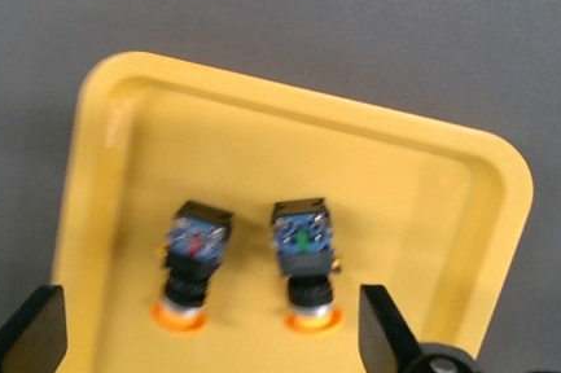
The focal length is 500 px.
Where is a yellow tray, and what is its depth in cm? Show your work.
Location: (429, 196)
Edge pixels: (58, 239), (495, 301)
Size in pixels = sqrt((495 - 58)^2 + (301 - 239)^2) = 441 px
True size: about 26.9 cm
Depth = focal length * true size / size in pixels = 500 * 26.9 / 441 = 30.5 cm
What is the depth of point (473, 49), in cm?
29.4
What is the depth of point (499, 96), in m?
0.296
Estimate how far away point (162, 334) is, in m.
0.354
